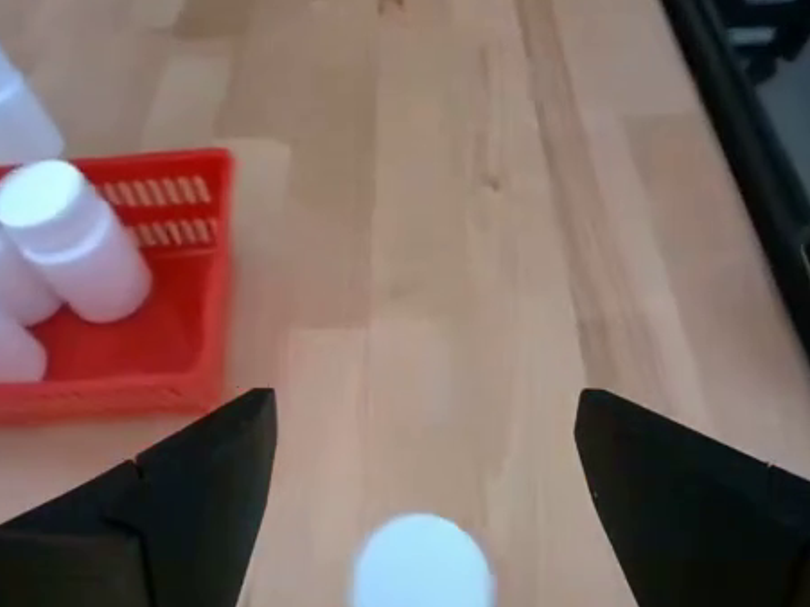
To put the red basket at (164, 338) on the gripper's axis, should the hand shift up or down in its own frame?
Down
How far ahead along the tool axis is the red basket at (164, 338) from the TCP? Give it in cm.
16.0 cm
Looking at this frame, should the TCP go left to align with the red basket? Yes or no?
Yes
